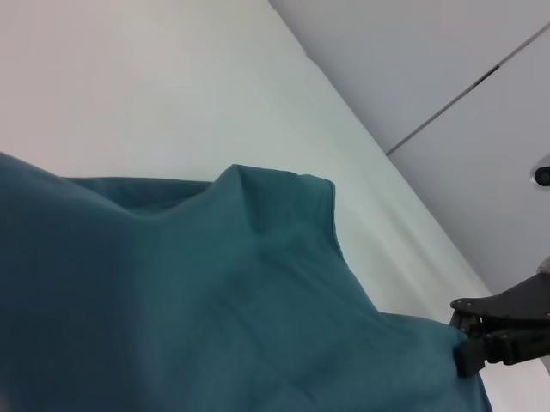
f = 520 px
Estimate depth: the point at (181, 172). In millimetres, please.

340 mm, roughly.

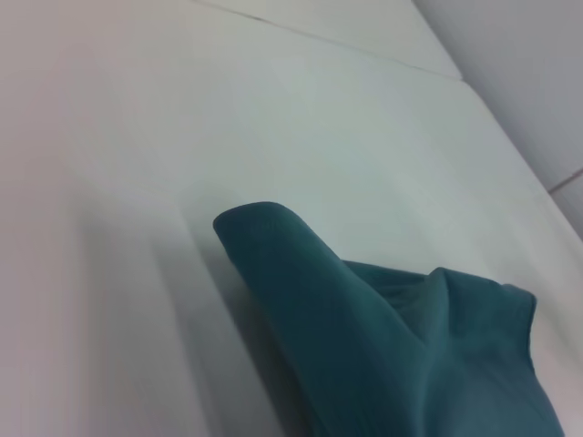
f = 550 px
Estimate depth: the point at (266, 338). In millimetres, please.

273 mm, roughly.

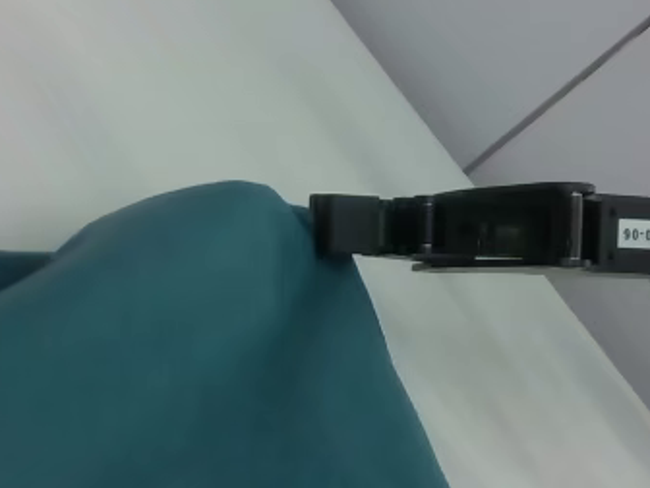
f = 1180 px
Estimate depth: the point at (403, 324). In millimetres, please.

544 mm, roughly.

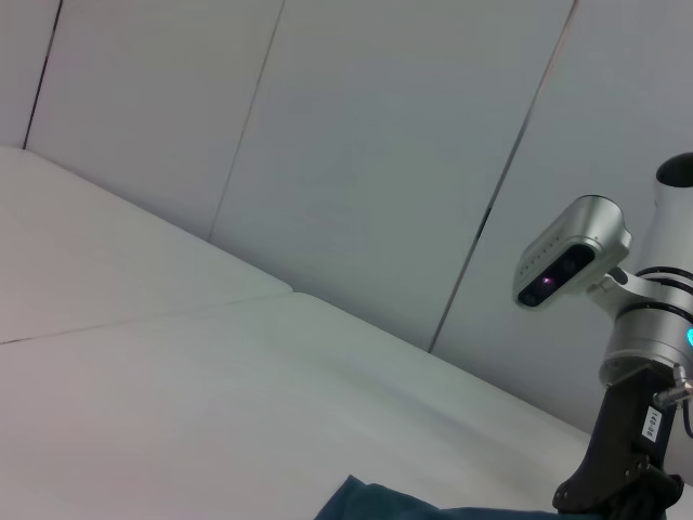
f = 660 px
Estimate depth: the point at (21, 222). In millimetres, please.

788 mm, roughly.

